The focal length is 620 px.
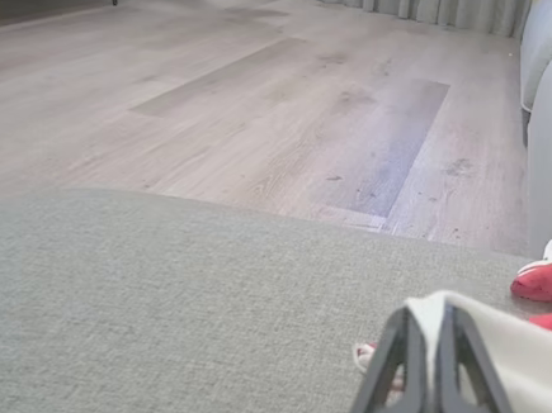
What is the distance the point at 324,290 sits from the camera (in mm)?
305

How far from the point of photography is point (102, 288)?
1.008ft

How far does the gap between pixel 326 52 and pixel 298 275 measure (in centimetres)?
231.1

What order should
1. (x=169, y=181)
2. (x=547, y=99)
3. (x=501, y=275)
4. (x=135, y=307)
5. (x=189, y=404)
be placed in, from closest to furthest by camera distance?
(x=189, y=404)
(x=135, y=307)
(x=501, y=275)
(x=547, y=99)
(x=169, y=181)

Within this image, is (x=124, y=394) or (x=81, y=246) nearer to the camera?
(x=124, y=394)

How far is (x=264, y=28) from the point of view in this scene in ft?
9.230

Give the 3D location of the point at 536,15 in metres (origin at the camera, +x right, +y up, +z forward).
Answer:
(0.925, 0.699, 2.164)

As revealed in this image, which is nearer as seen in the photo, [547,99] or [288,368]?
[288,368]

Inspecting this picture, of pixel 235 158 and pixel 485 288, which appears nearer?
pixel 485 288

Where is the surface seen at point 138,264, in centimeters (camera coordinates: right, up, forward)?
(-6.6, -2.9, 33.0)

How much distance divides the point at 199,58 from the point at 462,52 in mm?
1258

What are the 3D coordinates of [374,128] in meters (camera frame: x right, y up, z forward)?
(0.272, 0.217, 1.736)

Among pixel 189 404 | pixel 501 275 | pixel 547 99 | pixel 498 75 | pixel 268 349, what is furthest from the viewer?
pixel 498 75

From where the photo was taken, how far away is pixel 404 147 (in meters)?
1.603

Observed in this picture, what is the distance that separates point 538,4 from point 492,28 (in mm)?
1127

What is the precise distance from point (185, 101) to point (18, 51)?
0.645m

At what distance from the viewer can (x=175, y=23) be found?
8.863ft

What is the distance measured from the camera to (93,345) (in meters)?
0.264

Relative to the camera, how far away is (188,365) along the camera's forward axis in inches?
9.80

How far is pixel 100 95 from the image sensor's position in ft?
5.893

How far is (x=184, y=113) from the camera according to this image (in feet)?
5.648

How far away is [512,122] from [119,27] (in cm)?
148.7

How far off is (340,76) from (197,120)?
0.696 meters
